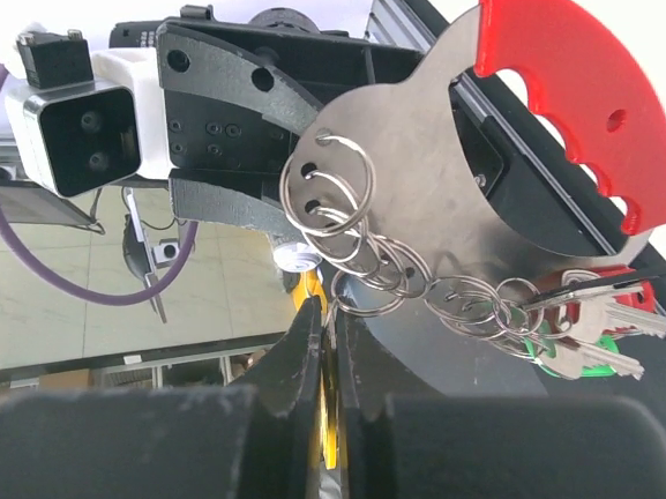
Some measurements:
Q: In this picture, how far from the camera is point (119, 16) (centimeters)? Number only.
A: 62
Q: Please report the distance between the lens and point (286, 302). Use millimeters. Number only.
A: 2912
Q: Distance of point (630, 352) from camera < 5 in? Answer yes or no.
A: No
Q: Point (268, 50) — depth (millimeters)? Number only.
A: 167
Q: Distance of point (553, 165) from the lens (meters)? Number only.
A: 0.40
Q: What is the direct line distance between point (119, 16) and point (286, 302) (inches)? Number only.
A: 94
